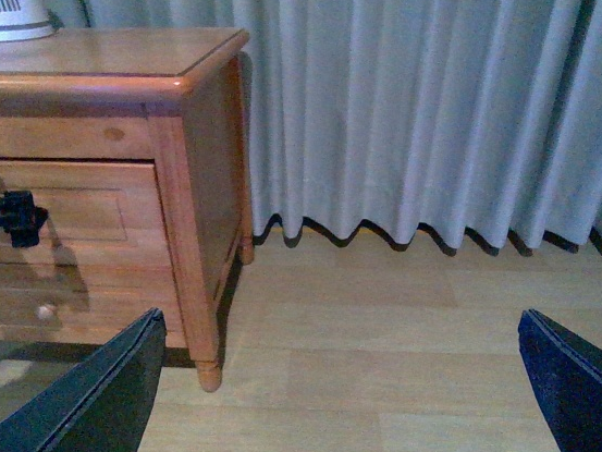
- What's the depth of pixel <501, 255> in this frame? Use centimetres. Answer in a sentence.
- Relative to the camera, pixel <501, 255> sits at a depth of 103.7 centimetres.
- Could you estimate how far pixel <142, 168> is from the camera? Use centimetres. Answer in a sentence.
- In camera coordinates, pixel <142, 168> has a depth of 48.2 centimetres.
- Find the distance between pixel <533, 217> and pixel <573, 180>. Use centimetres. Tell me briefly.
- Straight-line distance, pixel <533, 217> to pixel <573, 180>: 11.4 centimetres.
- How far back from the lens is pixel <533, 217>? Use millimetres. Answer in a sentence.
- Along the camera's viewing axis, pixel <533, 217> is 979 millimetres out.
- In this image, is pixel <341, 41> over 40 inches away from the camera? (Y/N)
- N.
